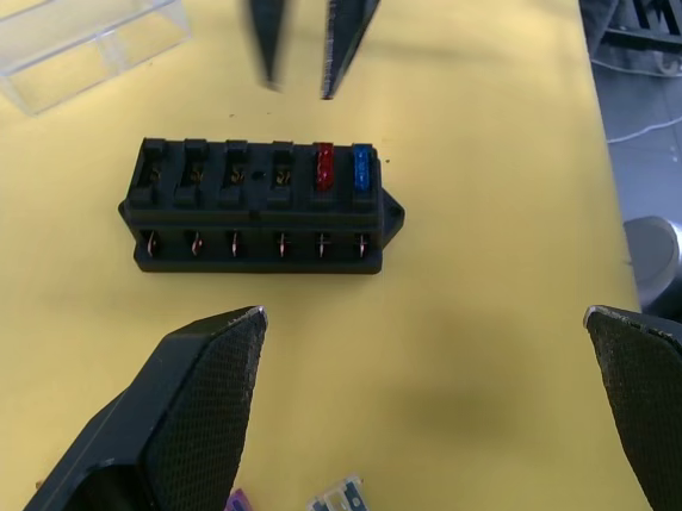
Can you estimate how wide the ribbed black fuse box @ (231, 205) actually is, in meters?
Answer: 0.048 m
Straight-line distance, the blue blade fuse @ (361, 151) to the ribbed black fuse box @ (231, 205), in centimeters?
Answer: 5.1 cm
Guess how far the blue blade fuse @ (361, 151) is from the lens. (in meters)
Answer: 0.172 m
